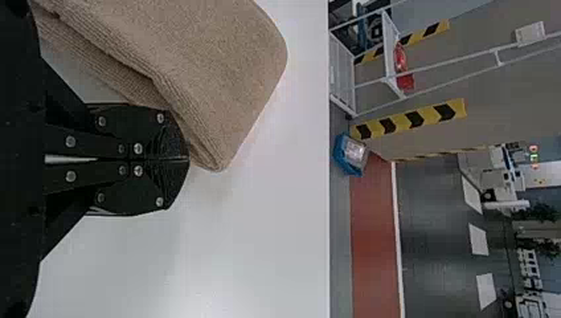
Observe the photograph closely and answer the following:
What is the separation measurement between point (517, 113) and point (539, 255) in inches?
479.08

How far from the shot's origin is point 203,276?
0.25 metres

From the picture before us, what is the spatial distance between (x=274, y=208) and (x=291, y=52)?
0.728 feet

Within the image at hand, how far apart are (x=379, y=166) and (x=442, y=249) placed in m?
1.97

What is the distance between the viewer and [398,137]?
7.037ft

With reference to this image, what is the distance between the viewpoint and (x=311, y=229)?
0.37 meters

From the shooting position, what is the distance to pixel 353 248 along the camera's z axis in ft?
6.92

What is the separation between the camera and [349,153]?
2013mm

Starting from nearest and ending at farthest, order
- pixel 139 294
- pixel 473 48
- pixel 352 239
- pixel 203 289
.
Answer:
pixel 139 294 → pixel 203 289 → pixel 473 48 → pixel 352 239

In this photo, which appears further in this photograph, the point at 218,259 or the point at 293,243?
the point at 293,243

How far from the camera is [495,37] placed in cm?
172.3

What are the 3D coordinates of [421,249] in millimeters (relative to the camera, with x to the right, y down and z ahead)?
(1504, 1011, 3144)

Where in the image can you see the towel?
[199,58]

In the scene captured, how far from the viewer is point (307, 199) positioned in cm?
37.8

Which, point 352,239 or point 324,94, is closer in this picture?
point 324,94

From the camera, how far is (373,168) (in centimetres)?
258.7

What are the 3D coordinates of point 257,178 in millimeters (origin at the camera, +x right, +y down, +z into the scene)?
(-30, 23, 319)

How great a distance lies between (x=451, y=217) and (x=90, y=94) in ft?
16.84
